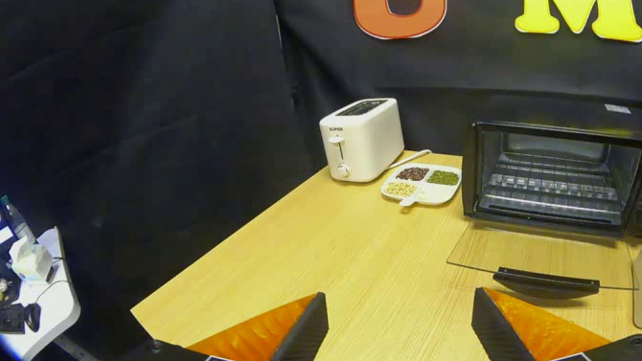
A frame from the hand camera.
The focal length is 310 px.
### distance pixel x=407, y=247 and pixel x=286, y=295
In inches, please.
Around 7.9 in, point to point.

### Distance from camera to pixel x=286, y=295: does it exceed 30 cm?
Yep.

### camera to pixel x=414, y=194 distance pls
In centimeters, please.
Maybe 54.5 cm.

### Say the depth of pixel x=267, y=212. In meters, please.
Pixel x=267, y=212 sits about 0.626 m away.

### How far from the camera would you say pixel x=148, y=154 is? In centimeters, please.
77.5 cm, roughly.

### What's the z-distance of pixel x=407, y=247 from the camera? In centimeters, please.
Looks like 44.5 cm.

